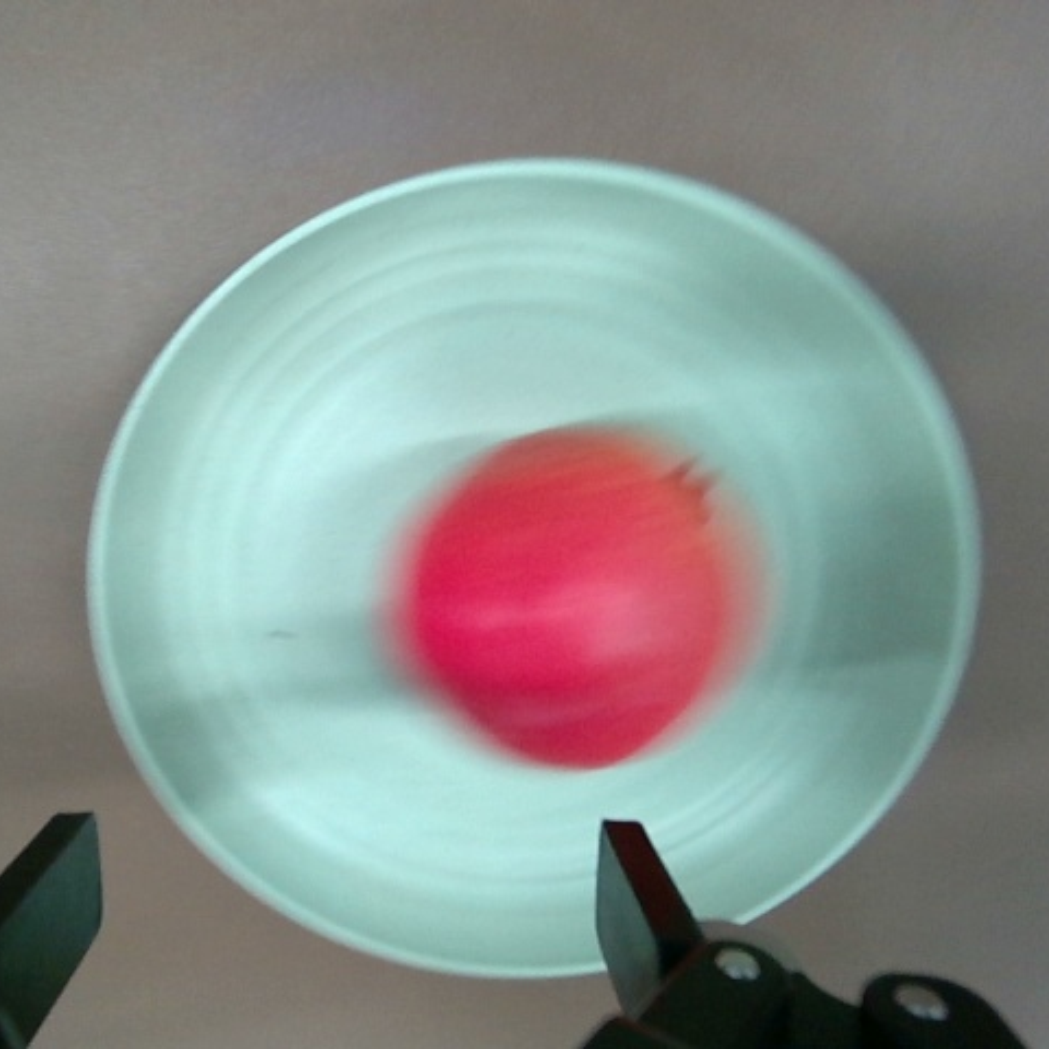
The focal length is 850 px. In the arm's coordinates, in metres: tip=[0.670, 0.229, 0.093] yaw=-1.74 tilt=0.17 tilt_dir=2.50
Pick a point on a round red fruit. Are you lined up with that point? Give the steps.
Round red fruit: pixel (564, 595)
Going straight down, the gripper lands at: (397, 644)
Gap right in the picture ≈ 0.047 m
Gap up in the picture ≈ 0.024 m
Picture right, in the arm's axes = (cos(yaw), sin(yaw)) = (cos(-1.74), sin(-1.74)) = (-0.168, -0.986)
Picture up, in the arm's axes = (-sin(yaw), cos(yaw)) = (0.986, -0.168)
Move = gap right × picture right + gap up × picture up = 0.047 × (-0.168, -0.986) + 0.024 × (0.986, -0.168) = (0.016, -0.050) m
Target = tip + move = (0.670, 0.229) + (0.016, -0.050) = (0.686, 0.179) m
Length of the move = √(0.016² + (-0.050)²) = 0.052 m
Lined up (within 0.02 m)? 0.052 ≥ 0.02, so no
